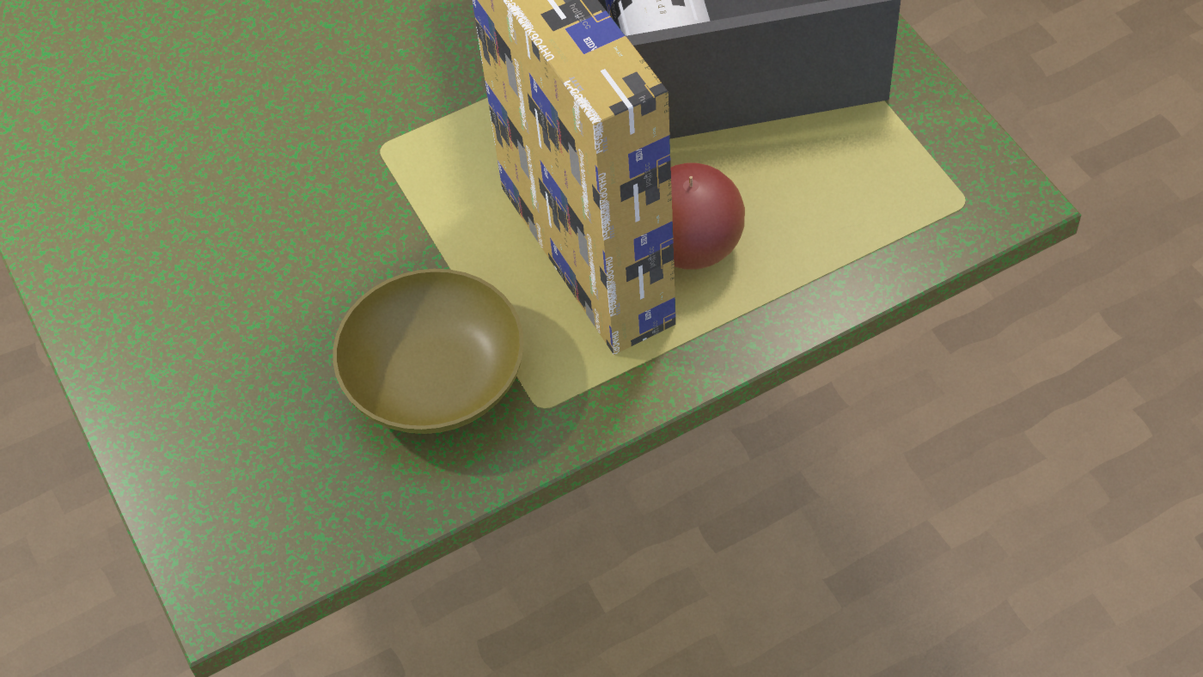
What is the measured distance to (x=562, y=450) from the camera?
4.470ft

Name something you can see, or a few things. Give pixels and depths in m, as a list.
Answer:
- box [585,156]: 1.229 m

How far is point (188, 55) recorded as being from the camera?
160.2cm

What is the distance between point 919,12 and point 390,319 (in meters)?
1.353

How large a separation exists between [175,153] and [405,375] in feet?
1.022

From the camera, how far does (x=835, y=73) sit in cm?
149.0

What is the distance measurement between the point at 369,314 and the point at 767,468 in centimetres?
85.7

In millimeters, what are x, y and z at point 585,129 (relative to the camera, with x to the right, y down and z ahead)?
(-10, -137, 1199)

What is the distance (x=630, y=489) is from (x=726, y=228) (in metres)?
0.806

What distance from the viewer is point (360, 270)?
1464mm

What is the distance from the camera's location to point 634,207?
4.167 ft

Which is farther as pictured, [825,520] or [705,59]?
[825,520]

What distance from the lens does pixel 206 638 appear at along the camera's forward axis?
129.3 centimetres

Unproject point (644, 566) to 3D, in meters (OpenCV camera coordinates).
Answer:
(0.049, 0.261, 2.099)

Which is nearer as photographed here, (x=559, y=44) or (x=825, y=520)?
(x=559, y=44)

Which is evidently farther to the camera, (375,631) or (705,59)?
(375,631)

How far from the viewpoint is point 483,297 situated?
1.410 m

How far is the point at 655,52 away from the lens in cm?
143.0
